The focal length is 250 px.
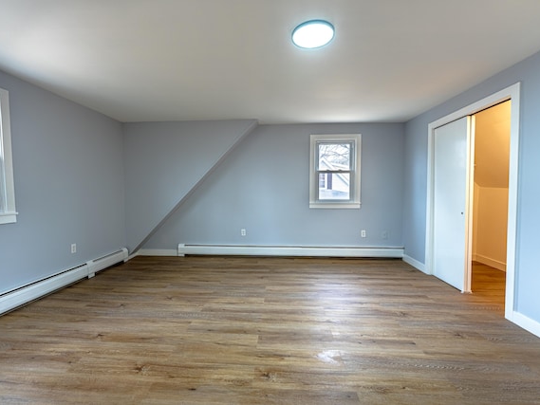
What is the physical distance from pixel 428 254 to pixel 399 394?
254 cm

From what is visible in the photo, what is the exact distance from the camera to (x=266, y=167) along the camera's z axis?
4.27m

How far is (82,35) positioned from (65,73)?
822 millimetres

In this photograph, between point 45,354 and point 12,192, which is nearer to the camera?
point 45,354

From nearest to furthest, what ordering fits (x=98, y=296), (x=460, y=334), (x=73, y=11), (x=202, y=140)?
(x=73, y=11) → (x=460, y=334) → (x=98, y=296) → (x=202, y=140)

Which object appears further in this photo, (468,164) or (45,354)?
(468,164)

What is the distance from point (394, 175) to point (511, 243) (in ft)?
7.06

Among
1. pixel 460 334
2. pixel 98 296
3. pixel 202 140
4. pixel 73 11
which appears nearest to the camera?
pixel 73 11

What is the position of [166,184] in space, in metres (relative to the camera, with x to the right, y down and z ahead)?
(-1.73, -0.30, 4.11)

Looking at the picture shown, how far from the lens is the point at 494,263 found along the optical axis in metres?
3.81

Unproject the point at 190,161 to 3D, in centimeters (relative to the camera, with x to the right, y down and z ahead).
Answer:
(-131, -66, 404)

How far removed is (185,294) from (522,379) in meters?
2.76

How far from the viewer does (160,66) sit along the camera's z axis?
217cm

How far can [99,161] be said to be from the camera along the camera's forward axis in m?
3.58

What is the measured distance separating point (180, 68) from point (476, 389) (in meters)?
3.11

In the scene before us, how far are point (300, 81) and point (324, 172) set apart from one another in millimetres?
2039

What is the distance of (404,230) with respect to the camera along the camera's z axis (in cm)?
419

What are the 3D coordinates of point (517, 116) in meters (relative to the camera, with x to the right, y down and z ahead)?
(2.07, -0.72, 2.15)

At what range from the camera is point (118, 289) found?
289 cm

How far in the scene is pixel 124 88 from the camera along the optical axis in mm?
2649

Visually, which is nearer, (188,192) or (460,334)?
(460,334)

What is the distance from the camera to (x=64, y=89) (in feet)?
8.76

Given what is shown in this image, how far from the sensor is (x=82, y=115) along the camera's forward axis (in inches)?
127
